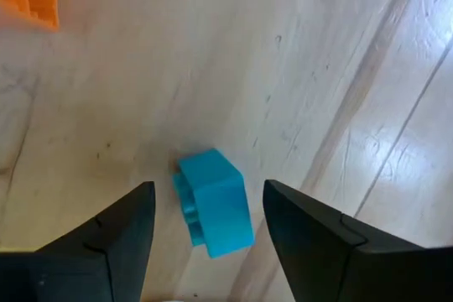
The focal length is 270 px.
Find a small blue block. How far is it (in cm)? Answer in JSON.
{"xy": [208, 183], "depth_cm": 10.3}
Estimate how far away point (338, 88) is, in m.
0.133
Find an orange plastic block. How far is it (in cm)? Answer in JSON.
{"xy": [27, 13], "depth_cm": 9.0}
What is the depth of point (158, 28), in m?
0.108
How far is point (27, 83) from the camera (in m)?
0.104
